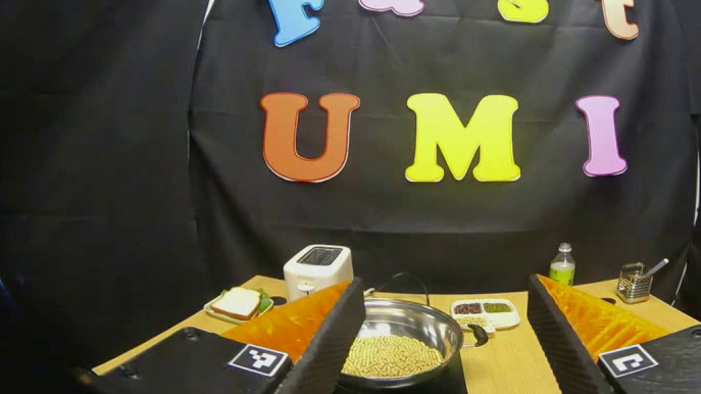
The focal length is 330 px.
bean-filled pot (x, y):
(403, 342)
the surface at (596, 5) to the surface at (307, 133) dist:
1140 millimeters
